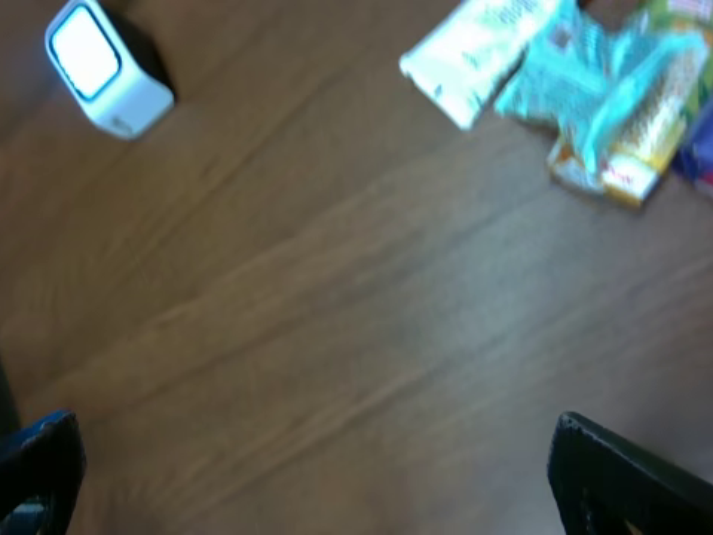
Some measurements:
Input: What is the depth value of the spot at (x=404, y=333)? In inches, please.
Output: Looks like 16.6 inches.
Input: What is the depth value of the spot at (x=345, y=110)? In inches, please.
Output: Looks like 17.7 inches.
Input: What is the depth value of the spot at (x=701, y=190)? In inches, please.
Output: Looks like 13.5 inches.
Input: What is the depth value of the spot at (x=33, y=251)? In inches, please.
Output: Looks like 25.0 inches.
Input: What is the depth value of the spot at (x=531, y=507)? In inches, please.
Output: Looks like 14.9 inches.
